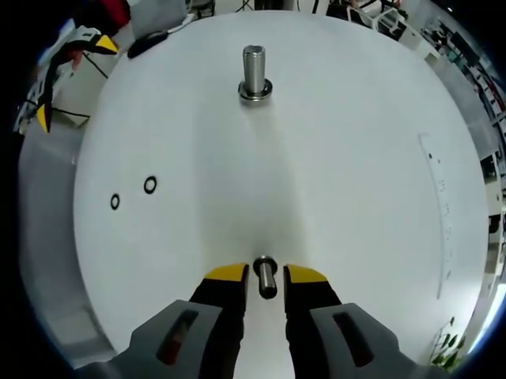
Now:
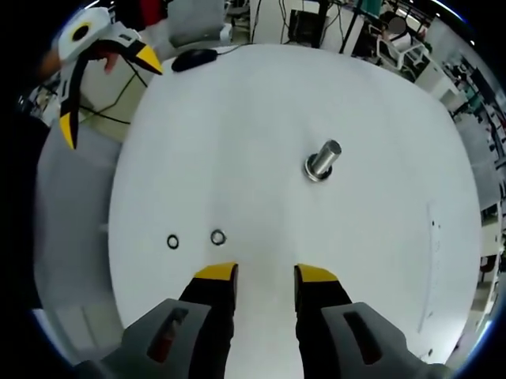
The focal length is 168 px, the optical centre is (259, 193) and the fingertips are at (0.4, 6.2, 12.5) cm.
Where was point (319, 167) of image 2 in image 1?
[253, 84]
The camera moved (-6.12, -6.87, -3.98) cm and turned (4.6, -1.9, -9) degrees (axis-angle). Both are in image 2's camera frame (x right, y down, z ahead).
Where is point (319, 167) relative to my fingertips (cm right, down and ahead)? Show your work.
Same point in image 1: (253, 84)
Lens distortion: too large to triangulate
Estimated depth ≈ 18.1 cm
Right of the camera ≈ 6.9 cm
Down from the camera ≈ -2.9 cm
From the fingertips = (right, down, depth) − fingertips = (6.9, -2.9, 18.1) − (0.4, 6.2, 12.5) = (6.5, -9.1, 5.6) cm
Between the fingers? no
